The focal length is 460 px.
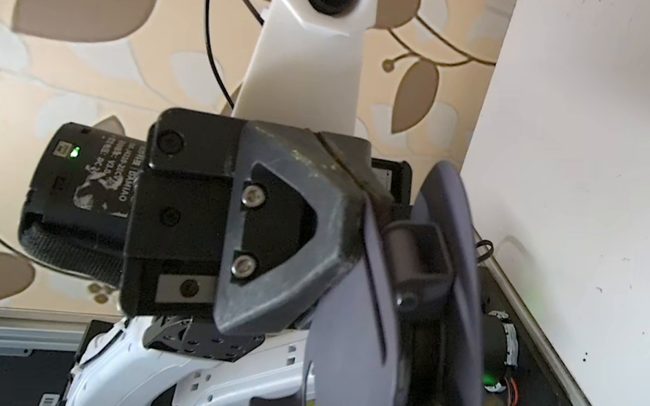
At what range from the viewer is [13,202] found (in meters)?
0.735

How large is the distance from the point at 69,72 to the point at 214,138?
0.545 m

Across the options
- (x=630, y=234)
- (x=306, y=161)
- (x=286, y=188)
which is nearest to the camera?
(x=306, y=161)

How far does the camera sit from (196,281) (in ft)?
0.680

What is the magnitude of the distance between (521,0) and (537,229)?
0.980 feet

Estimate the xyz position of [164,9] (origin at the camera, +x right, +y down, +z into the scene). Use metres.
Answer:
(-0.182, -0.221, 0.628)

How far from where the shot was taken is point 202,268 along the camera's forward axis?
0.676 ft

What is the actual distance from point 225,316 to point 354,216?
0.241 ft

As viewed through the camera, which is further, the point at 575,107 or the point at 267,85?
the point at 575,107

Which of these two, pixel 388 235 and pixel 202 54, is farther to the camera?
pixel 202 54

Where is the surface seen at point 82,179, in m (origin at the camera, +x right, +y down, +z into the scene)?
(-0.111, -0.012, 0.271)

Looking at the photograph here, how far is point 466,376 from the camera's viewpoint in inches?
3.54

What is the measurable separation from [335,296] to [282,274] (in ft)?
0.081

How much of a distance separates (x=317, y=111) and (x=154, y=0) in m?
0.485

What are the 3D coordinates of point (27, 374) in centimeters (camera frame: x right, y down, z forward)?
(-39.7, 22.2, 83.1)

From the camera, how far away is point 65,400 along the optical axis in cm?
40.1

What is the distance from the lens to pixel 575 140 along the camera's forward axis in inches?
15.23

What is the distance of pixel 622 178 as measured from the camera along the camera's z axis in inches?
12.55

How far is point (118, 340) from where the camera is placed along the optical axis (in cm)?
35.8

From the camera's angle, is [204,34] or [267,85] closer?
[267,85]

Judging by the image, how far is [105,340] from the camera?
37.4 cm

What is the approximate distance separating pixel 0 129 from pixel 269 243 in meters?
0.631

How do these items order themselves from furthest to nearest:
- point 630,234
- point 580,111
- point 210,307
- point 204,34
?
point 204,34
point 580,111
point 630,234
point 210,307
